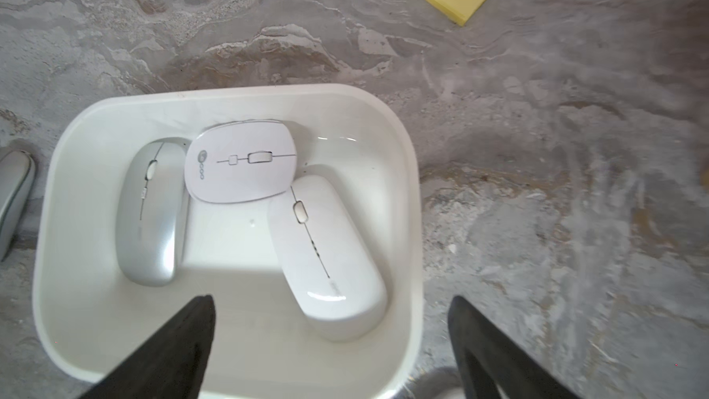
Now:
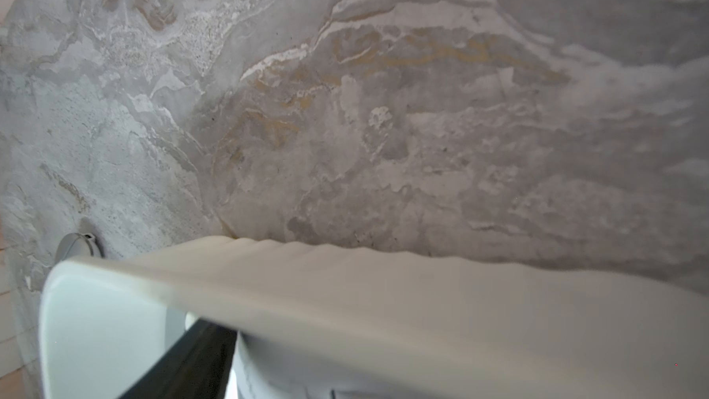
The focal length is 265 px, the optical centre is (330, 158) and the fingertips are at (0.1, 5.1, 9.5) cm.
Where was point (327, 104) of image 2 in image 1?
[252, 69]
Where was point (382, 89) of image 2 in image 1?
[278, 66]
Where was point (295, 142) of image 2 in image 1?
[233, 85]
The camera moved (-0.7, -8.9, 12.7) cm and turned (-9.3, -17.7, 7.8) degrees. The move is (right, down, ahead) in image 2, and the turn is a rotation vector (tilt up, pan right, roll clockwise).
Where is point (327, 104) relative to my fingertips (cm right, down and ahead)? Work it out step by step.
In image 1: (252, 69)
Lens distortion: small, but non-square pixels can throw off triangulation
Estimated depth ≈ 11.7 cm
Right of the camera ≈ -0.2 cm
Down from the camera ≈ -2.2 cm
Offset = (right, down, depth) - fingertips = (-0.2, -2.2, 11.7) - (0.1, 5.1, 9.5) = (-0.3, -7.3, 2.2) cm
Between the fingers? no
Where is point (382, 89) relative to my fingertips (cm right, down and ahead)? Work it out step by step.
In image 1: (278, 66)
Lens distortion: small, but non-square pixels can throw off triangulation
Estimated depth ≈ 10.5 cm
Right of the camera ≈ 2.0 cm
Down from the camera ≈ -2.5 cm
Offset = (right, down, depth) - fingertips = (2.0, -2.5, 10.5) - (0.1, 5.1, 9.5) = (1.9, -7.6, 1.0) cm
Between the fingers? no
